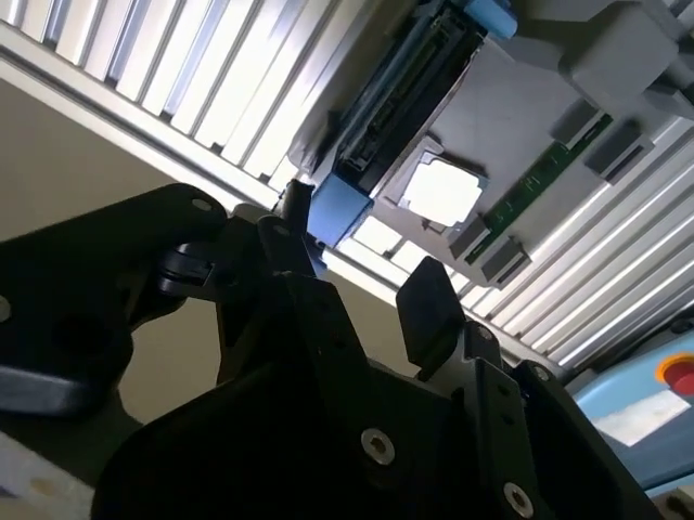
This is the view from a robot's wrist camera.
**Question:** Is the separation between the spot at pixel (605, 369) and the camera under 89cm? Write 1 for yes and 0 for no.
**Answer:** 1

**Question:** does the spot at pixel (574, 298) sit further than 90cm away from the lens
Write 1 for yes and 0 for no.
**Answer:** 0

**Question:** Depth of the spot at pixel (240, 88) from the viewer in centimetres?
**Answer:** It's roughly 30.1cm from the lens.

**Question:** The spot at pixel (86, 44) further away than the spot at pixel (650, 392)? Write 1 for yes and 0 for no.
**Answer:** 0

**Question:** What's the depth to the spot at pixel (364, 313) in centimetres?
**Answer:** Looks like 40.0cm.

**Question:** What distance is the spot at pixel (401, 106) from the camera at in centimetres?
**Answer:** 15.1cm from the camera.

